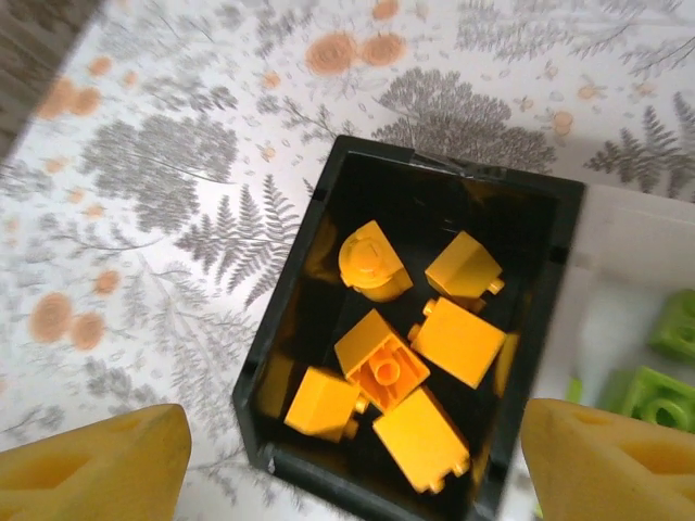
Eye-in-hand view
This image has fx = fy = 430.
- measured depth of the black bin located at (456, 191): 8.2 in.
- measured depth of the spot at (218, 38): 14.6 in.
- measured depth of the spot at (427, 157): 7.9 in.
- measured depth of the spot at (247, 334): 11.3 in.
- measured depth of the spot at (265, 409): 8.2 in.
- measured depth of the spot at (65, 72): 16.3 in.
